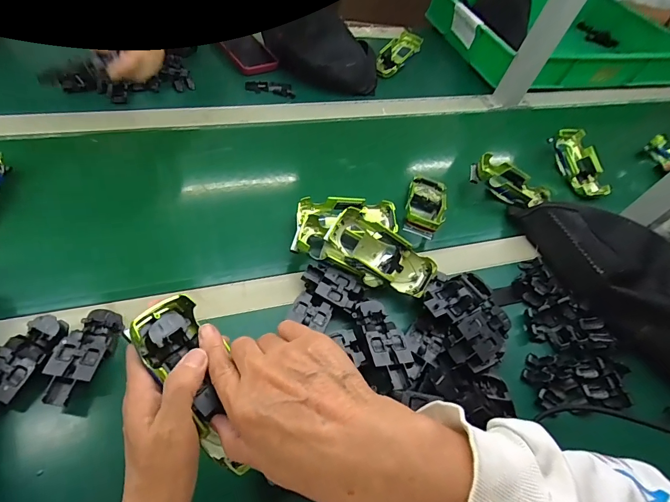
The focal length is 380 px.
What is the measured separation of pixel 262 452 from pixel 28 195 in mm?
499

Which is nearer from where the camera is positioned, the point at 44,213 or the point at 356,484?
the point at 356,484

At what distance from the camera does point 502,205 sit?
0.631 metres

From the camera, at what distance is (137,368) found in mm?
256

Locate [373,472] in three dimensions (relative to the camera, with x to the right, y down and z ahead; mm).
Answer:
(18, 111, 192)

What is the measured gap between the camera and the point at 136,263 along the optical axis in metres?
0.548

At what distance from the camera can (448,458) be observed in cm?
19.9

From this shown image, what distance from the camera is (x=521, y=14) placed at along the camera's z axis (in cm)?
100.9

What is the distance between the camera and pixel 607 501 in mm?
217

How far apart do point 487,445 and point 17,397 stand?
0.382 metres

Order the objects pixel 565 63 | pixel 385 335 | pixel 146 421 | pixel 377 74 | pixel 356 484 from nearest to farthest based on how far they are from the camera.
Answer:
pixel 356 484 < pixel 146 421 < pixel 385 335 < pixel 377 74 < pixel 565 63

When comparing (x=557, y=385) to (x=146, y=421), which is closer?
(x=146, y=421)

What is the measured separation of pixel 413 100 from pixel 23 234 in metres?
0.707

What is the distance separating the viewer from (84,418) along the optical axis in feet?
1.075

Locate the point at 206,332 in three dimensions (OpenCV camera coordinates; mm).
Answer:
(-99, 61, 276)

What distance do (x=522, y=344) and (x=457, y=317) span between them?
0.109 metres

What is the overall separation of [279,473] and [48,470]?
24.5 centimetres

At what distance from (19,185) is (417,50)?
31.14 inches

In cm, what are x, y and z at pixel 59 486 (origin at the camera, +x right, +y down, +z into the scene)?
(-23.6, 20.1, 29.8)

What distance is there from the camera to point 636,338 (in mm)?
491

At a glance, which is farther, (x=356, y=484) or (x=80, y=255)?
(x=80, y=255)

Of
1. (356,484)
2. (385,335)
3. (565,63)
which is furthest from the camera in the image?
(565,63)

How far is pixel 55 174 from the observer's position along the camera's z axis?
502mm
